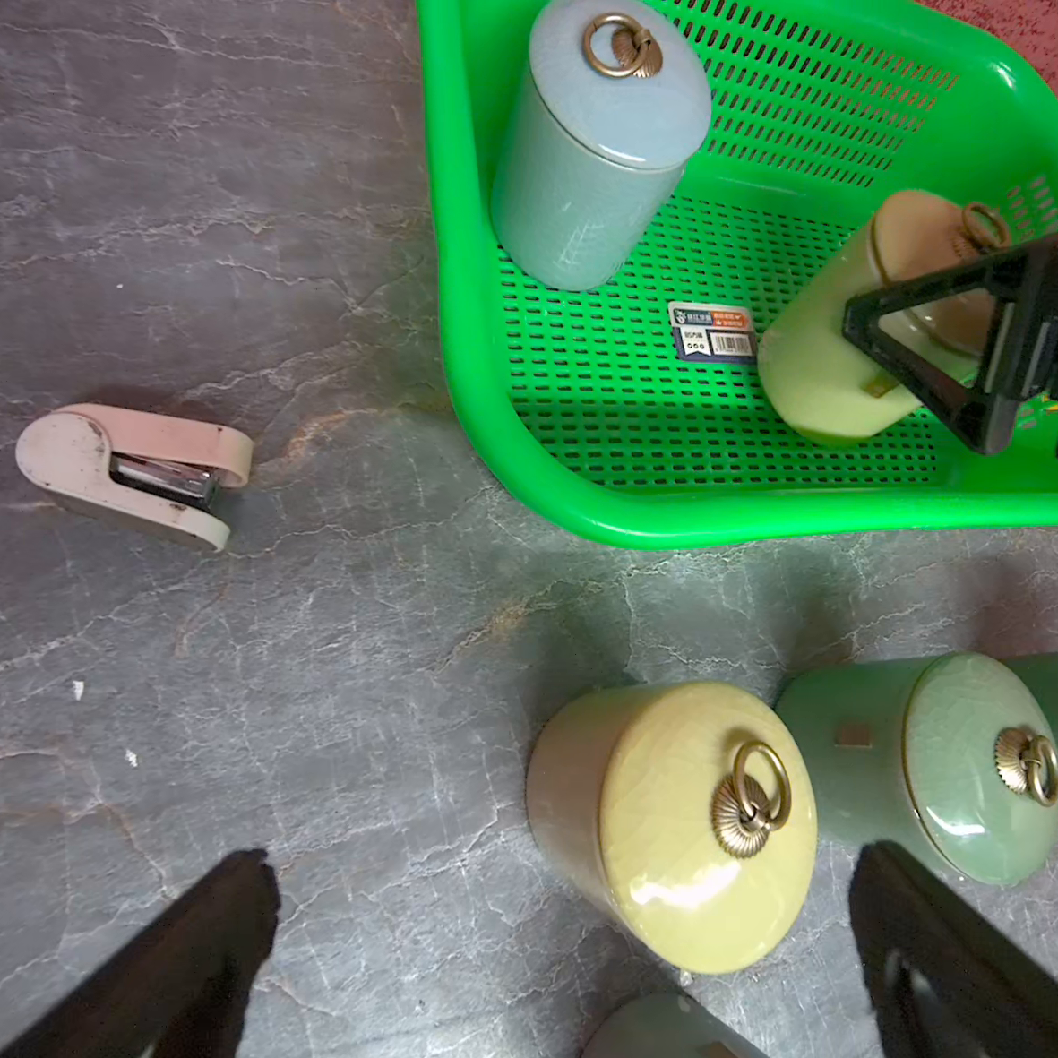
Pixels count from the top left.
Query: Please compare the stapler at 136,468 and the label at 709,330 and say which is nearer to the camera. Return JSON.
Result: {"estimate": "stapler"}
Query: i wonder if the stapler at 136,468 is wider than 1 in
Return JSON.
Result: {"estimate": true}
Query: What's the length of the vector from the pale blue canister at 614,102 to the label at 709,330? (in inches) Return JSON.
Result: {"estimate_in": 5.4}
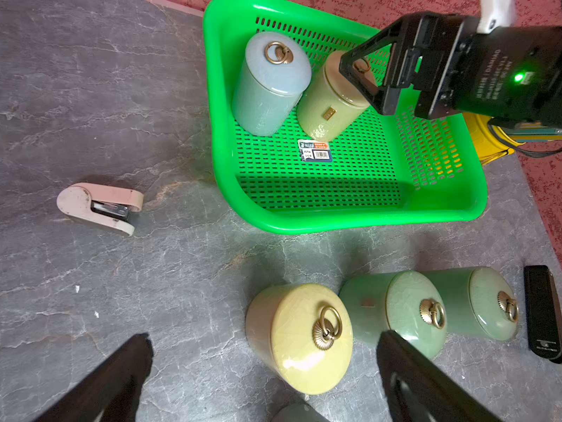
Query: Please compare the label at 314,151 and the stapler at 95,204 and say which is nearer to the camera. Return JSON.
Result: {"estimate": "stapler"}
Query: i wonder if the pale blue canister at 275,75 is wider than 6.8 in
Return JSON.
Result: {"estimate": false}
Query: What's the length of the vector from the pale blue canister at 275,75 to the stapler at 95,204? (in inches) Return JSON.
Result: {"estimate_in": 8.6}
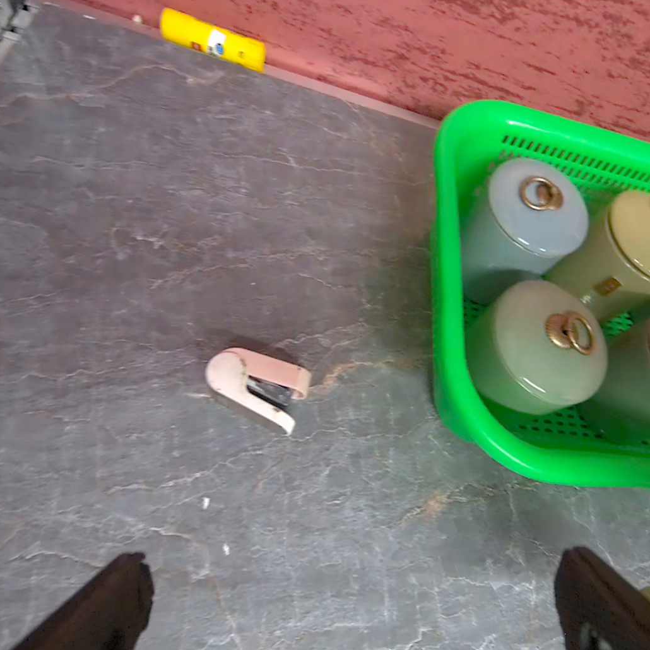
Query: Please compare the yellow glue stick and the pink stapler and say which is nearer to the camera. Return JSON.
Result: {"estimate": "pink stapler"}
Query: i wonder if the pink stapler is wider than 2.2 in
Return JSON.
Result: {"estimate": false}
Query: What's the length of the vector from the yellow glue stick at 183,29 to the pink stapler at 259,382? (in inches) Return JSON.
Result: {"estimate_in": 13.6}
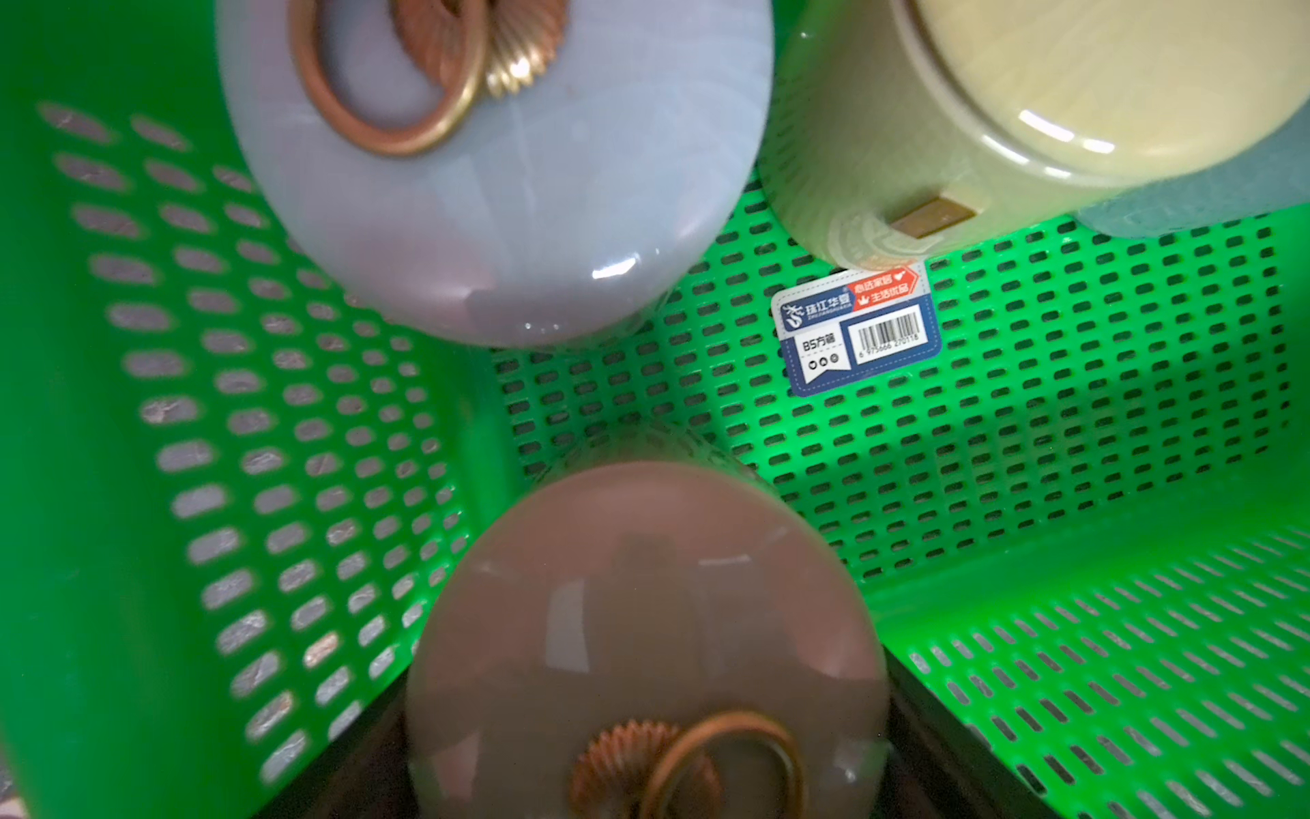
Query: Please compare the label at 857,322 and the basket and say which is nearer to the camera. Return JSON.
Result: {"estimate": "basket"}
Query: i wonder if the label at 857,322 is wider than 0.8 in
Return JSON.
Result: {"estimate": true}
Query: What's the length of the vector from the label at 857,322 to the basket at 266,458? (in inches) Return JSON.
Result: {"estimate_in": 6.5}
